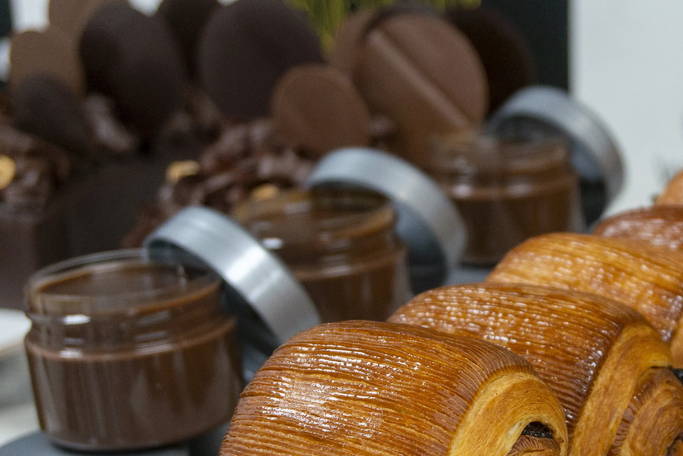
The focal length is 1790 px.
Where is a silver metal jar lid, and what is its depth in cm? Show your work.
Location: (237, 269)
Edges: (170, 220), (318, 322)
Span in pixels = sqrt((318 - 170)^2 + (322 - 220)^2) = 180 px
Real span ≈ 5.8 cm
Distance from the camera = focal length * real span / span in pixels = 1790 * 5.8 / 180 = 57.7 cm
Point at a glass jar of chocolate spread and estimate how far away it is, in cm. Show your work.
Location: (130, 352)
Edges: (31, 327), (239, 381)
Span in pixels = sqrt((239 - 31)^2 + (381 - 327)^2) = 215 px
Real span ≈ 6.6 cm
Distance from the camera = focal length * real span / span in pixels = 1790 * 6.6 / 215 = 54.9 cm
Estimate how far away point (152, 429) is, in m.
0.550
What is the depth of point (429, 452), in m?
0.423
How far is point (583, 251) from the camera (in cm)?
52.4
